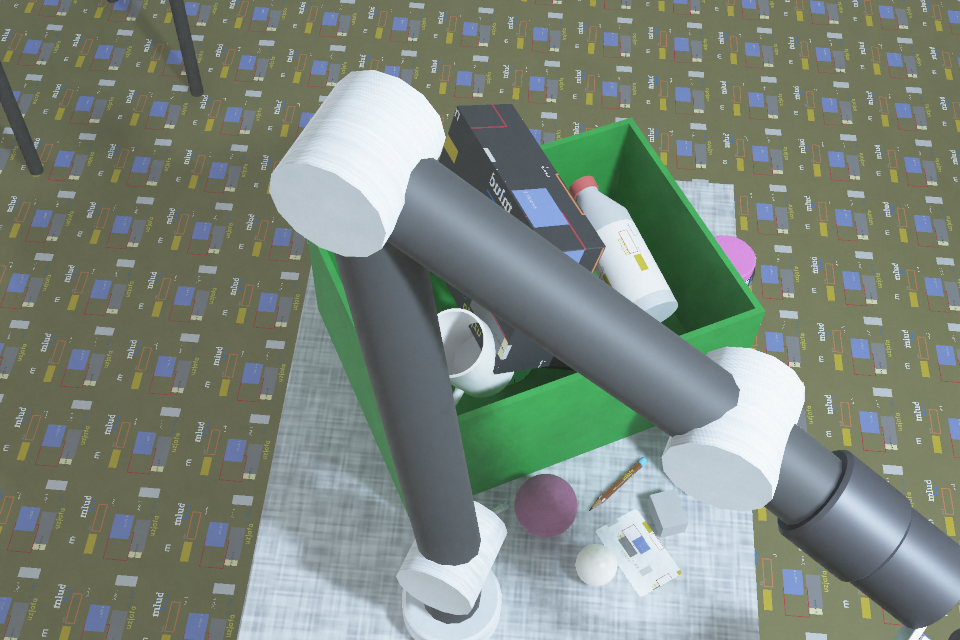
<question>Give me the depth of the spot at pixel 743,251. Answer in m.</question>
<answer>1.38 metres</answer>
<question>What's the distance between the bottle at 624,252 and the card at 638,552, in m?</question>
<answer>0.32 metres</answer>
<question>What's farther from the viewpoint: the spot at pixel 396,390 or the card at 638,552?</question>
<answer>the card at 638,552</answer>
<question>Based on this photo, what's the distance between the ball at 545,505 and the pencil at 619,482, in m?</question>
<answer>0.12 metres</answer>
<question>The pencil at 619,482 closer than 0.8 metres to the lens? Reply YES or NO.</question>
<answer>NO</answer>
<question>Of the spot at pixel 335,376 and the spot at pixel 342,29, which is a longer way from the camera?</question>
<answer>the spot at pixel 342,29</answer>
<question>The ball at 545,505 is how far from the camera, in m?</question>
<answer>1.24 metres</answer>
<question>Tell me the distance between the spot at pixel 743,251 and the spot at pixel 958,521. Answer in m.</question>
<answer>0.98 metres</answer>
